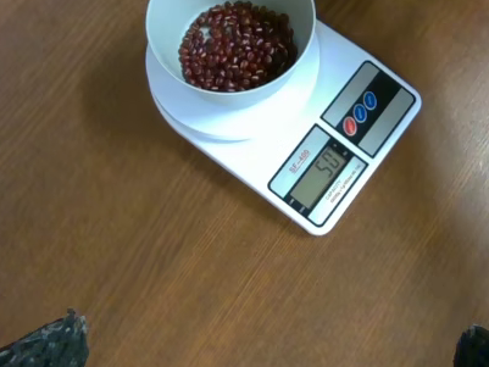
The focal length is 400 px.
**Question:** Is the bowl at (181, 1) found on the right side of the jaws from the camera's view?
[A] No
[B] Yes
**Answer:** [A]

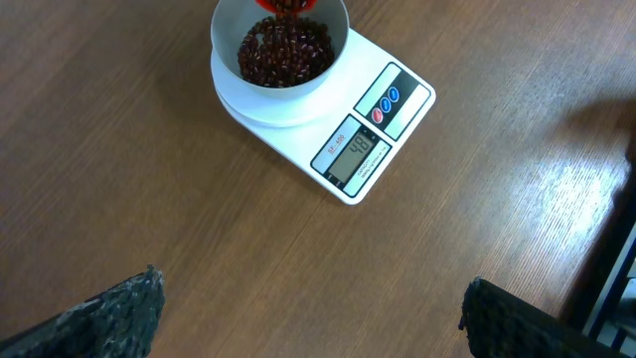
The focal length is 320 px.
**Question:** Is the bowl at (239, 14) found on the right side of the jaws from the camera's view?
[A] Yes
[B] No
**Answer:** [B]

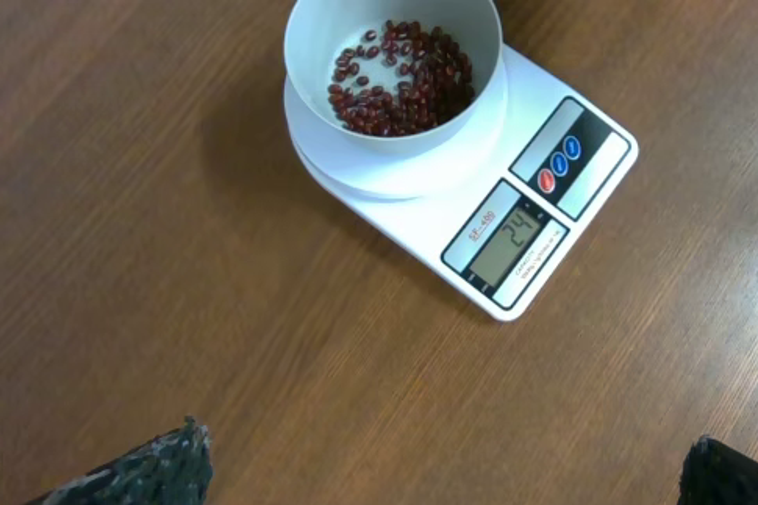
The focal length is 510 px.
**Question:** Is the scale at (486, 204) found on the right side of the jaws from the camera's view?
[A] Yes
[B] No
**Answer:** [A]

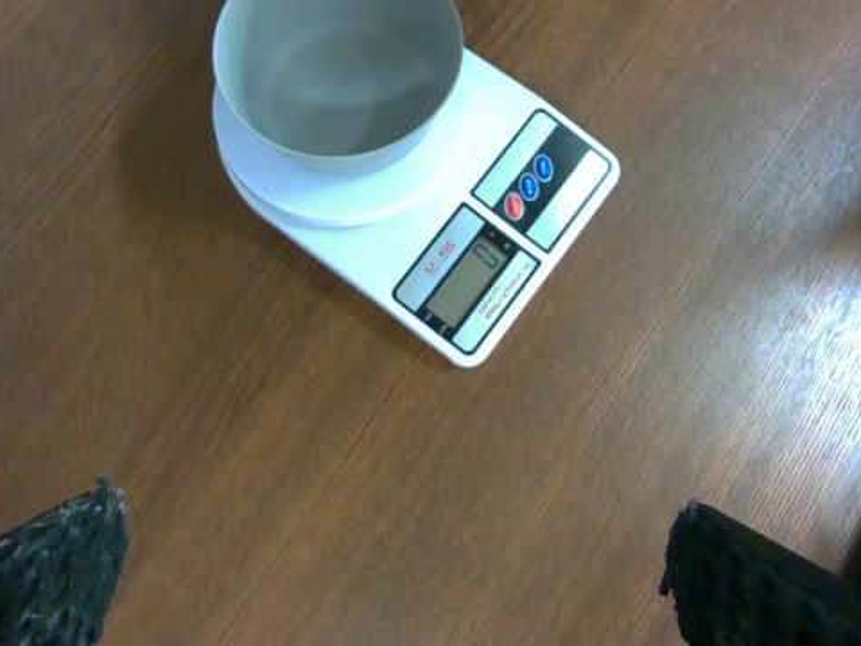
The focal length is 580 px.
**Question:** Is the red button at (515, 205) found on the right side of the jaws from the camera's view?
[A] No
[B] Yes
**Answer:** [B]

